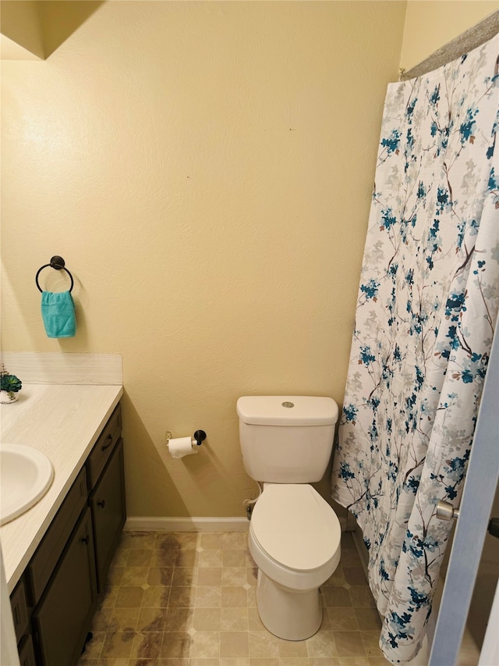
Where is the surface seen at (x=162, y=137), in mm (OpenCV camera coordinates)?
(-340, -761, 1708)

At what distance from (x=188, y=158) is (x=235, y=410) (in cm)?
112

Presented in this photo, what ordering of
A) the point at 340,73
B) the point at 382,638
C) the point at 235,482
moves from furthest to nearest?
the point at 235,482 → the point at 340,73 → the point at 382,638

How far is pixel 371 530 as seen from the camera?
5.88 feet

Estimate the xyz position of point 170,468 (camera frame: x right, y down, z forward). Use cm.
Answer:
(-39, 67, 215)

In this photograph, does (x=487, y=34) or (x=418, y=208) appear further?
(x=418, y=208)

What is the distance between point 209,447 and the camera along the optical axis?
83.5 inches

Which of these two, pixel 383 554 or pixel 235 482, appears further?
pixel 235 482

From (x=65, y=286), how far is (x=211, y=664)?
1.58 metres

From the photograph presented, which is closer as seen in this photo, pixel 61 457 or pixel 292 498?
pixel 61 457

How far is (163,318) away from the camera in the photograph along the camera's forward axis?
1.92 metres

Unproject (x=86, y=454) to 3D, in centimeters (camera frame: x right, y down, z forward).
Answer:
(-57, 42, 152)

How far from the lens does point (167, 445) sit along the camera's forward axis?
2.10 m

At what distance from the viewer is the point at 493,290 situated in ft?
3.31

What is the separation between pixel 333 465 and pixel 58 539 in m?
1.30

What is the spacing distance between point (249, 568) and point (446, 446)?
4.34 ft

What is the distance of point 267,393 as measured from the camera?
2.04m

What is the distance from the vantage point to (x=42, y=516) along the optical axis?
1.17 m

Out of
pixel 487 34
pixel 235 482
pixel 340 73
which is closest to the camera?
pixel 487 34

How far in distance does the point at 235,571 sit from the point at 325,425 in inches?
32.0

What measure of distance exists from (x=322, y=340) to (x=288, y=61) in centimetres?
112

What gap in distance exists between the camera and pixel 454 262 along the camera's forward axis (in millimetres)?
1181

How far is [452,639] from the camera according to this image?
31.2 inches
